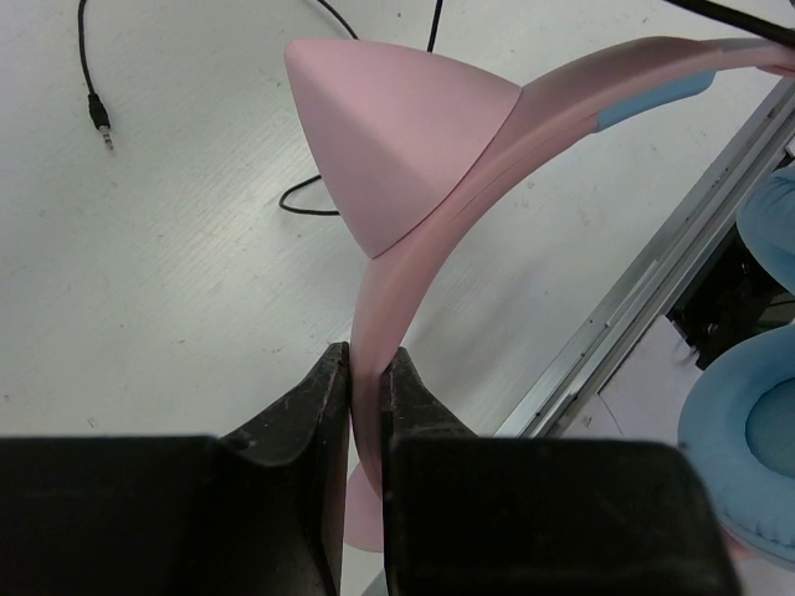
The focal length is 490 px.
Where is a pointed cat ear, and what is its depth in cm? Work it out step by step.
Location: (399, 121)
Edges: (293, 42), (457, 183)
Apparent size = √((457 − 293)² + (183 − 42)²) = 216 px
Real size ≈ 4.7 cm
Depth = focal length × real size / apparent size = 490 × 4.7 / 216 = 10.7 cm
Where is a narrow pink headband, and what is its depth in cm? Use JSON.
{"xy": [420, 137], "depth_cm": 10.0}
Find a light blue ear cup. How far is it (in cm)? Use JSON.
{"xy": [738, 415], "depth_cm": 17.2}
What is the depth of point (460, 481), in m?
0.033
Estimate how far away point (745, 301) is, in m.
0.412
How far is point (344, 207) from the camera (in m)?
0.118
